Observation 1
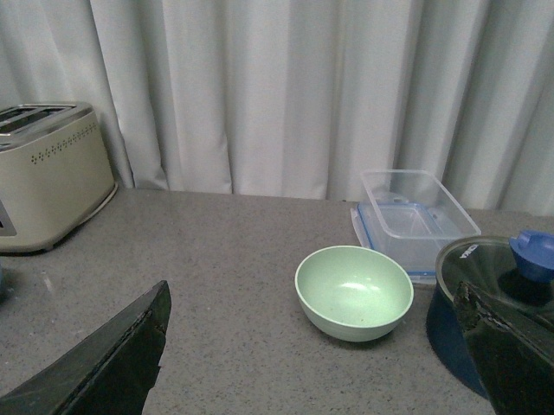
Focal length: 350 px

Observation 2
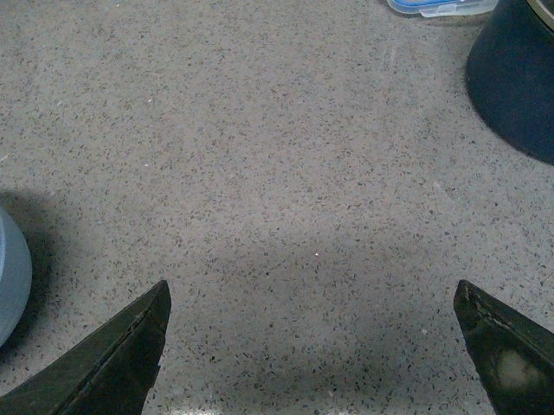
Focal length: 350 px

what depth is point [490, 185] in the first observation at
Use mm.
620
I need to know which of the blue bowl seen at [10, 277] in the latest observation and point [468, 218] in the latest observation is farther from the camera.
point [468, 218] in the latest observation
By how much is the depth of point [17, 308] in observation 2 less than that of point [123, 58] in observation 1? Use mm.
382
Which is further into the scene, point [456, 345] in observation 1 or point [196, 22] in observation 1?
point [196, 22] in observation 1
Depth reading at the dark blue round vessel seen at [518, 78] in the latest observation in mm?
224
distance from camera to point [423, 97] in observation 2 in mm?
275
